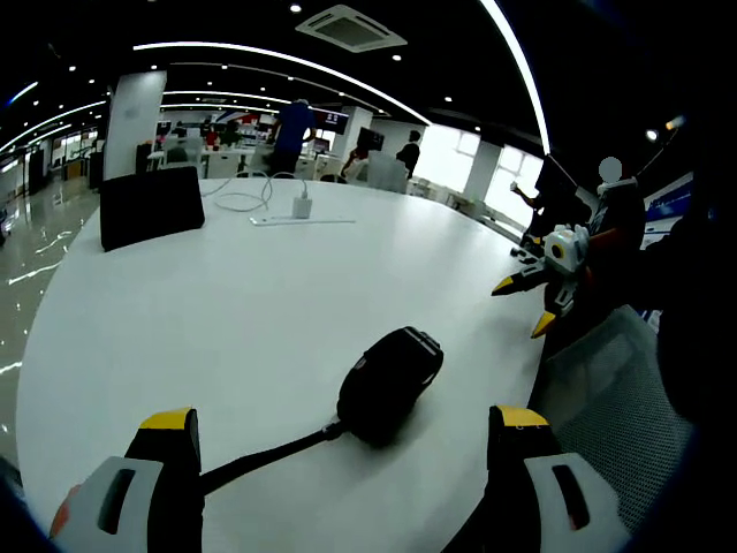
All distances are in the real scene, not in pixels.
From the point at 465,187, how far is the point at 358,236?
554.6cm

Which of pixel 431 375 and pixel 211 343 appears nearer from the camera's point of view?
pixel 431 375

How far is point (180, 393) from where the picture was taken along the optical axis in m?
0.160

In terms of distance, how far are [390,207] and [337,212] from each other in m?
0.398

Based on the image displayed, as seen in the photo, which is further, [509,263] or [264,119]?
[264,119]

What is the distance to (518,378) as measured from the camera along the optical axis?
28.9 centimetres

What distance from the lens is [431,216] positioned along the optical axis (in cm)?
121.3

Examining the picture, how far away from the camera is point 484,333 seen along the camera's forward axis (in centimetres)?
36.8

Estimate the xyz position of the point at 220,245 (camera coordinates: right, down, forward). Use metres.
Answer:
(-0.238, -0.082, 0.385)

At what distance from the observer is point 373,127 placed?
6.126m

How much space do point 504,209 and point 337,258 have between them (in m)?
5.441

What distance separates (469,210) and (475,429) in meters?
5.153

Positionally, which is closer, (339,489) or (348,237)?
(339,489)

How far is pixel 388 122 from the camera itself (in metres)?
5.774

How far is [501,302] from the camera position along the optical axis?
502mm

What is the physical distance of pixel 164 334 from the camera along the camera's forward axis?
0.659 feet

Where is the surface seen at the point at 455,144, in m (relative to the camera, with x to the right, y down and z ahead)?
(2.454, -3.590, 4.820)
